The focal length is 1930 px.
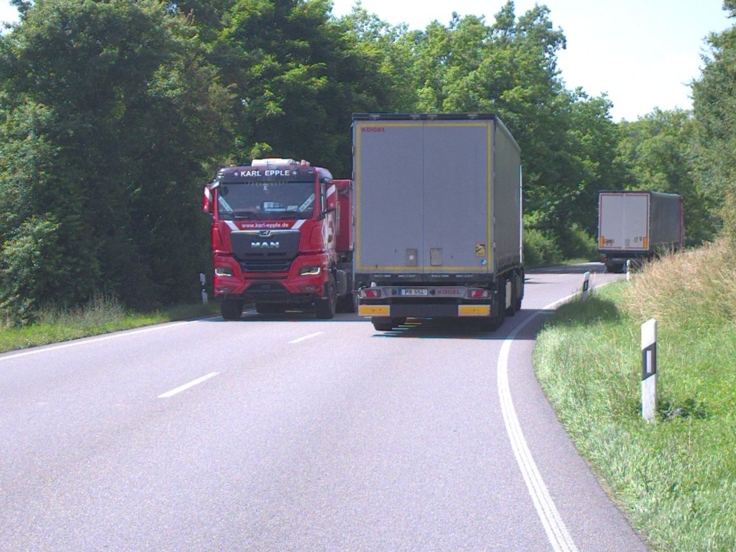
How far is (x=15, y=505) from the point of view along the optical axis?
11683mm

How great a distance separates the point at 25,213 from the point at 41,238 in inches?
60.7

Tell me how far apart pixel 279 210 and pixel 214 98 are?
8959 mm

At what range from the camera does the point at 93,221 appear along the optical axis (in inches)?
1704

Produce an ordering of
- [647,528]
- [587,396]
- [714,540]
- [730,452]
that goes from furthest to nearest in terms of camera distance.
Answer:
[587,396], [730,452], [647,528], [714,540]

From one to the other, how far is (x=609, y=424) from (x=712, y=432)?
147cm

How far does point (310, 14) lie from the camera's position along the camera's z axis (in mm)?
69579

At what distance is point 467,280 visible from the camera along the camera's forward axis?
3362cm

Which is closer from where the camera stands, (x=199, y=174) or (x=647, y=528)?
(x=647, y=528)

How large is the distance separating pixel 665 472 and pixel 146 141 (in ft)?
117

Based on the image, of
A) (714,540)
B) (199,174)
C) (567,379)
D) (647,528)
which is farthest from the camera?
(199,174)

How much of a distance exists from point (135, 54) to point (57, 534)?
37185 millimetres

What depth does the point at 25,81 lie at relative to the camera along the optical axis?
45.3m

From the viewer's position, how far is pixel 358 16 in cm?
7976

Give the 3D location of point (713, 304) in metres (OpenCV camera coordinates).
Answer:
(5.29, 0.43, 29.50)

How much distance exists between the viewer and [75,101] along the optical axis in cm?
4519

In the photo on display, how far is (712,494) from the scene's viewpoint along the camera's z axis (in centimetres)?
1153

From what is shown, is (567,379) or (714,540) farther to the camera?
(567,379)

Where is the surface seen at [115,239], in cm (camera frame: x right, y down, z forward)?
(-591, -86, 4510)

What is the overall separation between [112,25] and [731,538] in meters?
36.6

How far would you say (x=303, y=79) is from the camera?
223 feet

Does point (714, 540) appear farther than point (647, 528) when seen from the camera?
No

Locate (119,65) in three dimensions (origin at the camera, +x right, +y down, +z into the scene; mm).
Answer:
(-5696, -4791, 44314)
